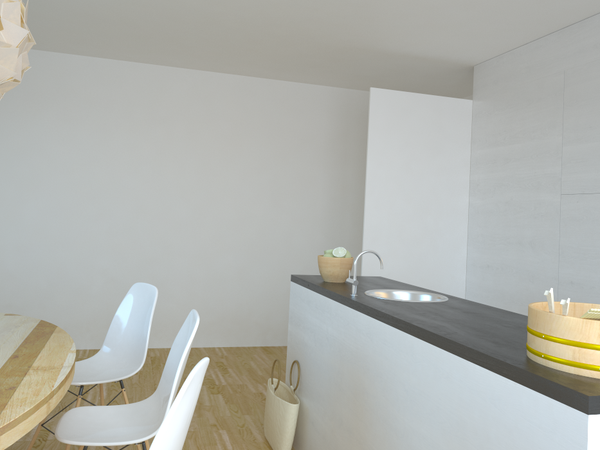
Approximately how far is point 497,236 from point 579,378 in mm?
3236

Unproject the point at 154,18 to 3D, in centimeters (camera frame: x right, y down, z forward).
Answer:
(-107, -151, 411)

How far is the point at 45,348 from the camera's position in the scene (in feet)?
7.64

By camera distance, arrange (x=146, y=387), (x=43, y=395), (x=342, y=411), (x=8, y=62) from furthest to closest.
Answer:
(x=146, y=387) > (x=342, y=411) > (x=8, y=62) > (x=43, y=395)

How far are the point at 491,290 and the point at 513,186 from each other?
0.85 meters

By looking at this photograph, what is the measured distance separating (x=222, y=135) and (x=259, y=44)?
1.28m

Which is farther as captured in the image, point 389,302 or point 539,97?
point 539,97

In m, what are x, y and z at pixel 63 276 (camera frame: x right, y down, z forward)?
(-2.15, 0.47, 5.25)

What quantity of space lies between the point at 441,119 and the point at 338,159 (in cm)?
144

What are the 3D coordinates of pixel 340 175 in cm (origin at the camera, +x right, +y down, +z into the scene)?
(43, -53, 598)

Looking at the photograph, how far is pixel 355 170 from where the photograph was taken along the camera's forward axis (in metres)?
6.02

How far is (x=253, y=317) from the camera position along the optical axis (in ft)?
18.9

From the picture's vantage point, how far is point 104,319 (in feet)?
17.6

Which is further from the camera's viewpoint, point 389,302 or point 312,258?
point 312,258

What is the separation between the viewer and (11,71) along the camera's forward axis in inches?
77.8

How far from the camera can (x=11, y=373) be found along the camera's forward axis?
1967 mm

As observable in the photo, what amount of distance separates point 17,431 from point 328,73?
443cm

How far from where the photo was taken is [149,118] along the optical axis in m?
5.42

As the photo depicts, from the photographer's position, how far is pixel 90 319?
5329mm

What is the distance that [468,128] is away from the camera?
15.9 ft

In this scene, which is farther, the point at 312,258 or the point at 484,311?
the point at 312,258

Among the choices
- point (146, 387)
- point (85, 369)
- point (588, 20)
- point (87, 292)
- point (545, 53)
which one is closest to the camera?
point (85, 369)

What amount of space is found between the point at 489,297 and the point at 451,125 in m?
1.47
